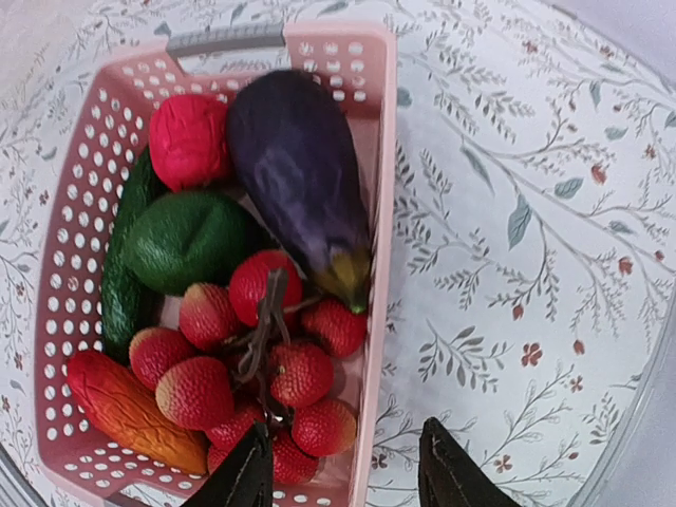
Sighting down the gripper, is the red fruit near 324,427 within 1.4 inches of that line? No
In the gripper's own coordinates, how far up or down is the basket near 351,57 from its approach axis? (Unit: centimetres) up by 10.9
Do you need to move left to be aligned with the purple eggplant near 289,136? Yes
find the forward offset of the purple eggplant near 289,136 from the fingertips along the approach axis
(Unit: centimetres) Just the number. 12.4
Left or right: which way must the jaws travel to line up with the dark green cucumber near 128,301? left
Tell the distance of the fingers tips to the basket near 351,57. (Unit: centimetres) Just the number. 19.1
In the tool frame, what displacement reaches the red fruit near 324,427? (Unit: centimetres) left by 0.9 / down by 7.3 / forward by 5.8
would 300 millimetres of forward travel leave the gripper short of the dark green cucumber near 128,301 No
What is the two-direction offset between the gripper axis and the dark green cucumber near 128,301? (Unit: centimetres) left by 14.1 / down by 3.2
